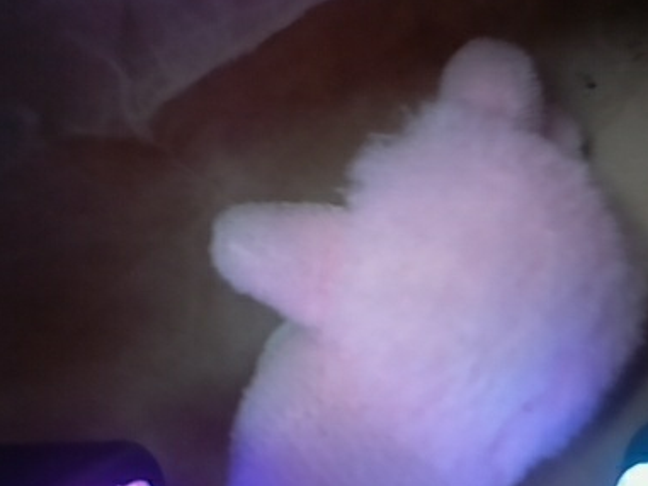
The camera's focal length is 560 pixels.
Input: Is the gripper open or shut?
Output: The gripper looks open, with its tips apart at the two bottom corners.
Input: How far away does the pink bunny @ [441, 328] sit from the point where this was shot, in mm? A rough figure will do. Answer in a sentence.
Output: Seen from the camera, the pink bunny @ [441, 328] lies at a depth of 67 millimeters.
Input: Estimate the camera's range to point [446, 194]. [mm] A rough figure will do. Answer in a sentence.
Output: Along the camera's viewing axis, point [446, 194] is 69 millimeters out.
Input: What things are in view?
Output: pale fuzzy plush toy, brownish surface, gripper tips
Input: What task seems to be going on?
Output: The gripper seems to be reaching toward a plush toy, perhaps to pick it up.
